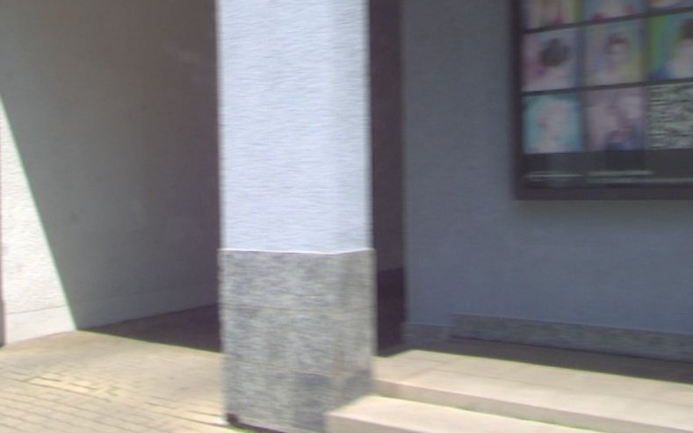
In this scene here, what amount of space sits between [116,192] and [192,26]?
2178 mm

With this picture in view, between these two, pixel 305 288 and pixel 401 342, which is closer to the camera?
pixel 305 288

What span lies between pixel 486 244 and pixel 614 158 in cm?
104

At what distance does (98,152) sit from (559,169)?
4804 millimetres

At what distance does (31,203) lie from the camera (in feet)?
25.2

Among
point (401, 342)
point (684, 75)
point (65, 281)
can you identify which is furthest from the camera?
point (65, 281)

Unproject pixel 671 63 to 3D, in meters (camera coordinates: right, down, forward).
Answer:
(1.84, -0.84, 5.09)

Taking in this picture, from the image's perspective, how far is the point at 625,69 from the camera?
5251 millimetres

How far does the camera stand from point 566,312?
565 cm

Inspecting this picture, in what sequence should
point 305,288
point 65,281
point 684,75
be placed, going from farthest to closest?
point 65,281
point 684,75
point 305,288

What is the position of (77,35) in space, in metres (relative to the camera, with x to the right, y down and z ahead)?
(-2.61, -1.69, 8.14)

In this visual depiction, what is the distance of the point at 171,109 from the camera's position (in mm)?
9322

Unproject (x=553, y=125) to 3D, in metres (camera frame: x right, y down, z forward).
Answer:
(1.29, -0.55, 5.53)

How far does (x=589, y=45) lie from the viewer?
532cm

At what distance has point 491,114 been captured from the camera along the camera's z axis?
589 cm

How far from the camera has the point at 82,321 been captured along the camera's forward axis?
27.0 ft

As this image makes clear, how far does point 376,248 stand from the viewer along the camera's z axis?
4791 millimetres

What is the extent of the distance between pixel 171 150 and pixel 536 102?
490cm

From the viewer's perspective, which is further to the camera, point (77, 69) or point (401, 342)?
point (77, 69)

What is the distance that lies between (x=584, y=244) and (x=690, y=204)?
67 cm

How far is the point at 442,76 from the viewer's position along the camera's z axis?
20.0 ft

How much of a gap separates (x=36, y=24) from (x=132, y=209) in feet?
6.85
